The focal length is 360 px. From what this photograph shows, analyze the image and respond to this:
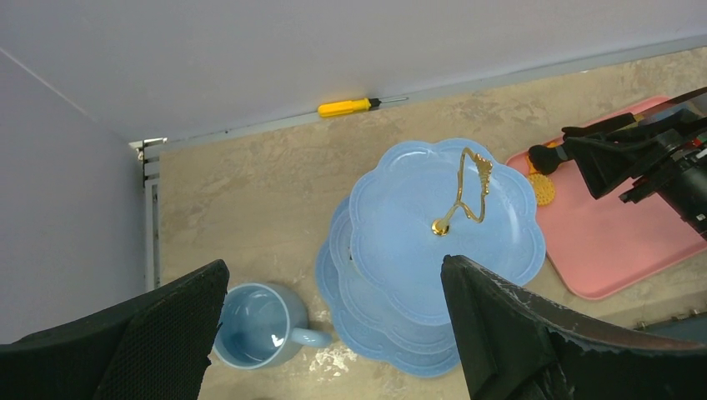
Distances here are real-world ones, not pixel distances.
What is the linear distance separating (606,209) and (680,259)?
10.8cm

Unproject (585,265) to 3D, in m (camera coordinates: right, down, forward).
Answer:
(0.304, 0.083, 0.476)

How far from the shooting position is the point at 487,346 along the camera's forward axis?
109 millimetres

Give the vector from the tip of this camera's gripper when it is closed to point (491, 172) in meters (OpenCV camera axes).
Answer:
(0.119, -0.051, 0.153)

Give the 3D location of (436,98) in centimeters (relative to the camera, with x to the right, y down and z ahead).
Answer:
(12.5, -16.9, 57.7)

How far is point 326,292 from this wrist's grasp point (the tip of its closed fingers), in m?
0.338

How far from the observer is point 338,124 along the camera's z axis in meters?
0.564

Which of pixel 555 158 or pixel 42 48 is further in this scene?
pixel 555 158

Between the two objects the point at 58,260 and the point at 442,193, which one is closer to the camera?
the point at 442,193

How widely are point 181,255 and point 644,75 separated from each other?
0.765 m

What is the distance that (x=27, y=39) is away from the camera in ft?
1.241

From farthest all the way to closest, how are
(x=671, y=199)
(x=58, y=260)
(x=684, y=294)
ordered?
1. (x=684, y=294)
2. (x=58, y=260)
3. (x=671, y=199)

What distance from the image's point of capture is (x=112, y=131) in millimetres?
535

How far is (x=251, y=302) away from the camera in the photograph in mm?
451

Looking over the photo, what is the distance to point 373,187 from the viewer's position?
307 mm

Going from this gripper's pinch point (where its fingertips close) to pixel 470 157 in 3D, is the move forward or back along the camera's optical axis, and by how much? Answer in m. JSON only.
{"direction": "forward", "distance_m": 0.157}

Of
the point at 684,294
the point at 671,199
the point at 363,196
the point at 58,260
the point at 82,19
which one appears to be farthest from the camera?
the point at 684,294

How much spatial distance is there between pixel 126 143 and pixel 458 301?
0.605 m

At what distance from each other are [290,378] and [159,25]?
44.3cm

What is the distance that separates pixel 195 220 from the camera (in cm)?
52.1

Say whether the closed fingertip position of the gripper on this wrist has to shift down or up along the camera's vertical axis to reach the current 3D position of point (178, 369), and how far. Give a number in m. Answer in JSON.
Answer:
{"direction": "down", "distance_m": 0.024}

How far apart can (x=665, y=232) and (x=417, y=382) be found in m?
0.396

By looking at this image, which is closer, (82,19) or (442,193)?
(442,193)

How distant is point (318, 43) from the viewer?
1.512 feet

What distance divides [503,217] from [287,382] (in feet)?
1.103

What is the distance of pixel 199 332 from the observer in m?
0.120

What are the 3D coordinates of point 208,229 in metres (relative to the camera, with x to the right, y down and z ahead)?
(-0.216, 0.038, 0.515)
